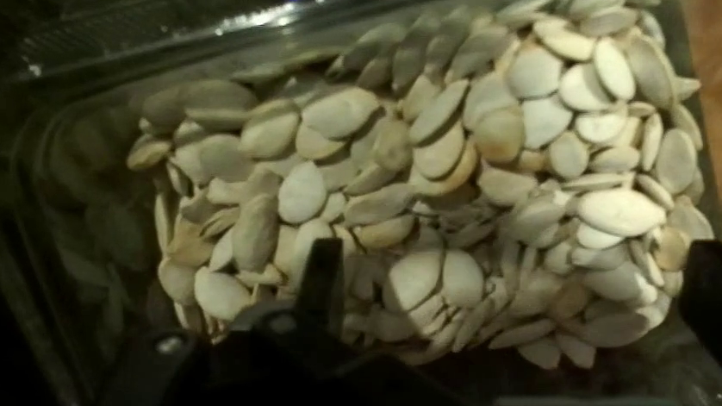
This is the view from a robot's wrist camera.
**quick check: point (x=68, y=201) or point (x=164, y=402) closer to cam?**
point (x=164, y=402)

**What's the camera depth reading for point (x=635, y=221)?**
about 165mm

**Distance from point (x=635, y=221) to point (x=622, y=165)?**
about 16mm

